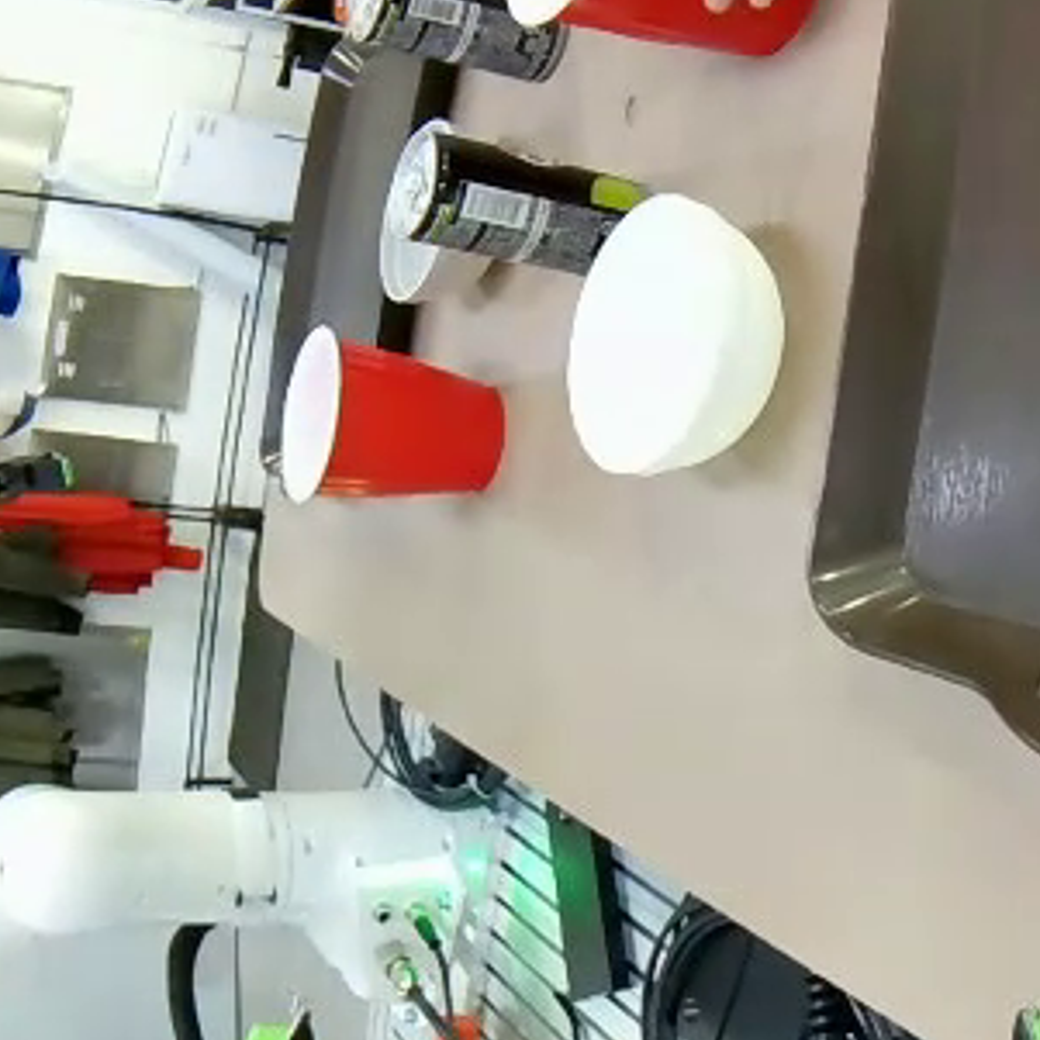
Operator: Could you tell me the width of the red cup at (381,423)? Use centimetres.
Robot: Roughly 8 cm.
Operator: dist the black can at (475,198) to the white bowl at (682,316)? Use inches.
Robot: About 6 in apart.
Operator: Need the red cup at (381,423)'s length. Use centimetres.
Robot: 13 cm or so.
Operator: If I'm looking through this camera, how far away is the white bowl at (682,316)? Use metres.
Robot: Depth: 0.46 m.
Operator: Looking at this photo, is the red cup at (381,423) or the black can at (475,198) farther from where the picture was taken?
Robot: The red cup.
